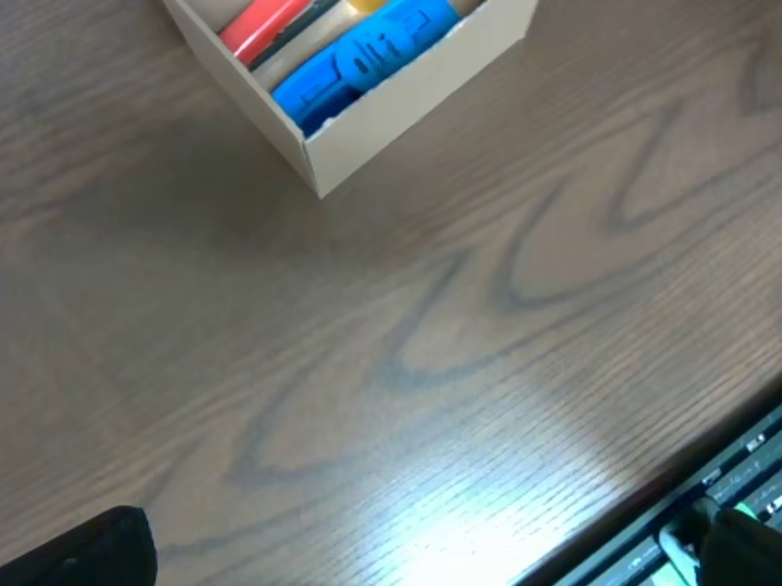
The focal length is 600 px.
[request] Tell me how far the end effector's fingertips are from the highlighter at <391, 37>.
(A) 37.4 cm
(B) 96.0 cm
(C) 153.8 cm
(D) 59.9 cm
[reply] A
